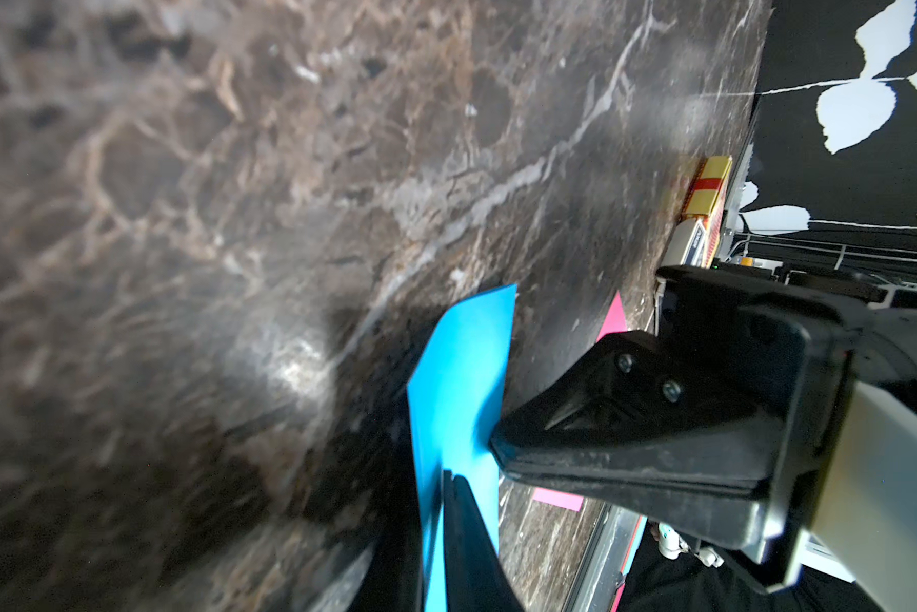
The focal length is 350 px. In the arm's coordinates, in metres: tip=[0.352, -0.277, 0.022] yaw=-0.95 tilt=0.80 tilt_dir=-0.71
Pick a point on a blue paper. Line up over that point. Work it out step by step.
Blue paper: at (460, 373)
Spot straight below the gripper: (433, 490)
Offset right in the picture ~ 0.013 m
Offset up in the picture ~ 0.028 m
Picture right, in the arm's axes = (cos(yaw), sin(yaw)) = (cos(-0.95), sin(-0.95)) = (0.582, -0.813)
Picture up, in the arm's axes = (-sin(yaw), cos(yaw)) = (0.813, 0.582)
Move = offset right * picture right + offset up * picture up = 0.013 * (0.582, -0.813) + 0.028 * (0.813, 0.582) = (0.030, 0.006) m
Target = tip + move = (0.352, -0.277) + (0.030, 0.006) = (0.382, -0.271) m
Distance to move = sqrt(0.030**2 + 0.006**2) = 0.031 m
Lined up before the move (within 0.02 m)? 0.031 >= 0.02, so no
